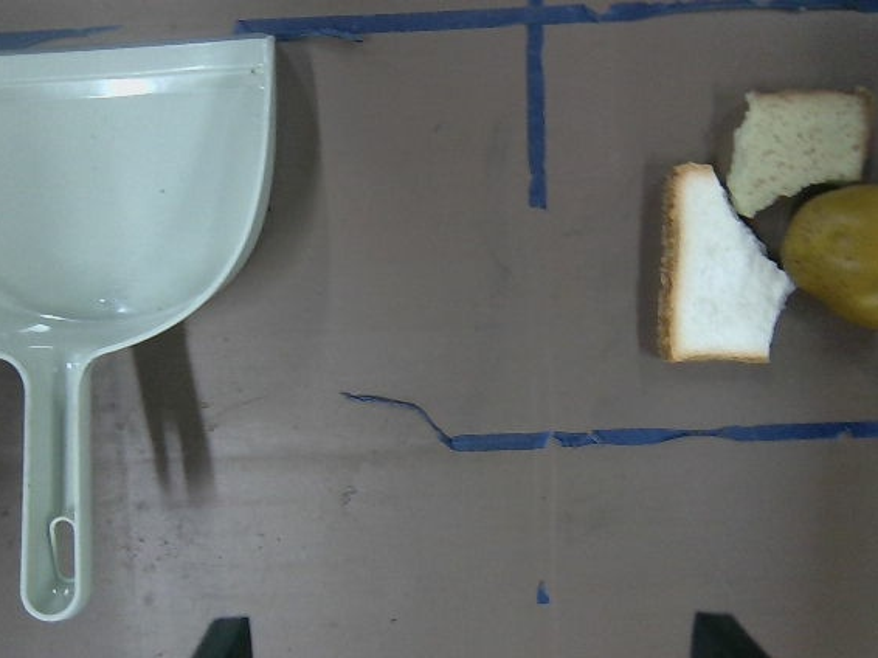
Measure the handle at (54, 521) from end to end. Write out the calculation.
Actual size ≈ 13.3 cm
Endpoints: (54, 351), (54, 619)
Size in the image = 619 − 351 = 268 px
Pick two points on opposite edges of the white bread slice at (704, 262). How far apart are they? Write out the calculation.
Actual size ≈ 6.2 cm
Endpoints: (663, 261), (776, 266)
Size in the image = √((776 − 663)² + (266 − 261)²) = 113 px
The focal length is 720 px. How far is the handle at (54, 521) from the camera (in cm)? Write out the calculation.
Depth = focal length × actual size / size in the image = 720 × 13.3 / 268 = 35.7 cm
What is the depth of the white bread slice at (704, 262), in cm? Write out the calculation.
Depth = focal length × actual size / size in the image = 720 × 6.2 / 113 = 39.5 cm
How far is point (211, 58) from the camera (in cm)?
40.1
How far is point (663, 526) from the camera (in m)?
0.433
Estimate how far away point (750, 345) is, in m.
0.404
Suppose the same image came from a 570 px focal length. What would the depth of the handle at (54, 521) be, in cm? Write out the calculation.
Depth = focal length × actual size / size in the image = 570 × 13.3 / 268 = 28.3 cm
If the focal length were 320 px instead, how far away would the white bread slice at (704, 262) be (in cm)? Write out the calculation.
Depth = focal length × actual size / size in the image = 320 × 6.2 / 113 = 17.6 cm
